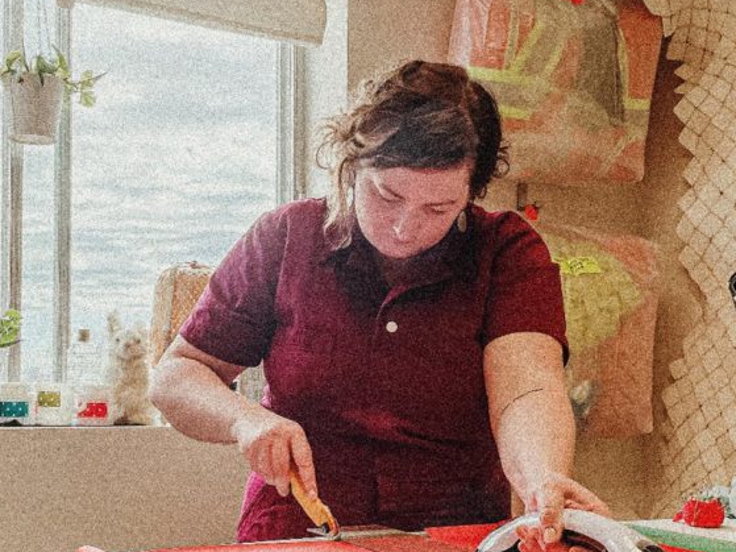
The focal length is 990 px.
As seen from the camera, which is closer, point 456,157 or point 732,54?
point 456,157

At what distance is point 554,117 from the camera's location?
2.62m

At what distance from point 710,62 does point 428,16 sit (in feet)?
2.62

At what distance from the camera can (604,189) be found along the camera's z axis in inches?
119

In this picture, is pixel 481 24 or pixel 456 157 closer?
pixel 456 157

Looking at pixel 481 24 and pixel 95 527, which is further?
pixel 481 24

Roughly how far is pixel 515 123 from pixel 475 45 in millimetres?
223

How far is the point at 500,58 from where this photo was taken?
8.34 feet

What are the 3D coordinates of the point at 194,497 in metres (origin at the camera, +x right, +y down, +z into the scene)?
(-0.40, 0.51, 2.26)

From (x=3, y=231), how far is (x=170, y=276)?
501 mm

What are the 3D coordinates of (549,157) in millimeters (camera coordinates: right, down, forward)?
(481, -313, 2652)

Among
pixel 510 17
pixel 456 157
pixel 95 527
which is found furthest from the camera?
pixel 510 17

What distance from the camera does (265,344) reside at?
152cm

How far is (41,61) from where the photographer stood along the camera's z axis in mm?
2426

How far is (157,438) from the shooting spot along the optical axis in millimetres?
2230

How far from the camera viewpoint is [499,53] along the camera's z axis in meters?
2.54

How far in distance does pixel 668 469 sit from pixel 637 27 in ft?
4.15

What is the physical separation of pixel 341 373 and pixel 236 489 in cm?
104

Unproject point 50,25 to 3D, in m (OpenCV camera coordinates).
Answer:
(-0.83, -0.65, 2.58)

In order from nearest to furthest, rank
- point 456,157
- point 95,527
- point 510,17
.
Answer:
point 456,157 < point 95,527 < point 510,17

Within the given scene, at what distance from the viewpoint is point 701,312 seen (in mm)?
2824

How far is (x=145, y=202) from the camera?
270 centimetres

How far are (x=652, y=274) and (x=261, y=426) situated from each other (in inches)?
70.5
